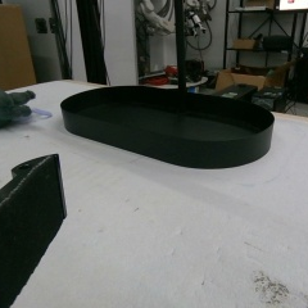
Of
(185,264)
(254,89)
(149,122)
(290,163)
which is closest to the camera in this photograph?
(185,264)

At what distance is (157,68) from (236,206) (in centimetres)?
334.4

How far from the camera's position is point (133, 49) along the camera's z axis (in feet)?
8.02

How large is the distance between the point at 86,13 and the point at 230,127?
1.25 meters

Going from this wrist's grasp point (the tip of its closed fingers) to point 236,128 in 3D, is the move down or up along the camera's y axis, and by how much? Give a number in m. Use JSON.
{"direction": "up", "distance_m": 0.039}

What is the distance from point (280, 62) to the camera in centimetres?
291.5

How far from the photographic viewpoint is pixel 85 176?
0.876 ft

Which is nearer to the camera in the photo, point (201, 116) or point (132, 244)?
point (132, 244)

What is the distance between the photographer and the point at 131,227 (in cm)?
19.8

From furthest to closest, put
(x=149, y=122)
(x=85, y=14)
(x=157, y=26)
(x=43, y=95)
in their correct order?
(x=157, y=26) → (x=85, y=14) → (x=43, y=95) → (x=149, y=122)

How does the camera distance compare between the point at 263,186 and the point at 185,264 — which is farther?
the point at 263,186

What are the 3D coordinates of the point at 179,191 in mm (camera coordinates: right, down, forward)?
(21, 32, 235)

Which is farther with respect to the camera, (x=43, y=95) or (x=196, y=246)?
(x=43, y=95)

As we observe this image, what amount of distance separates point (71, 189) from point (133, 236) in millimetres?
87

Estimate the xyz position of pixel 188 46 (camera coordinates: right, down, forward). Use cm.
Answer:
(43.1, -135.1, 349.3)

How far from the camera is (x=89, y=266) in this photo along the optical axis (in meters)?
0.17

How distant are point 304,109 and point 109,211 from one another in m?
2.66

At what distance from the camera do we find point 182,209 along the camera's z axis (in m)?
0.21

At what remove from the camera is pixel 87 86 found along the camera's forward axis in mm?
630

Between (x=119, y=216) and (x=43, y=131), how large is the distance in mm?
226

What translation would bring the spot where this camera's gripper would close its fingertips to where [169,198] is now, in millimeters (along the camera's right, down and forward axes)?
(0, 30, 116)

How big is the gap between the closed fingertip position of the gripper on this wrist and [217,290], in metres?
0.08

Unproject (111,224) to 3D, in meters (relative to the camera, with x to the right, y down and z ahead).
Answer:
(-0.031, 0.050, 0.203)

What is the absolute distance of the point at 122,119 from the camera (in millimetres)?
409

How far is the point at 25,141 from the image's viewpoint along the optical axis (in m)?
0.35

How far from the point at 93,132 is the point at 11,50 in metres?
1.86

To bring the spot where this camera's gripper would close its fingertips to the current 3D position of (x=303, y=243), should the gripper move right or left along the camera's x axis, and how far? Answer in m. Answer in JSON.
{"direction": "right", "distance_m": 0.082}
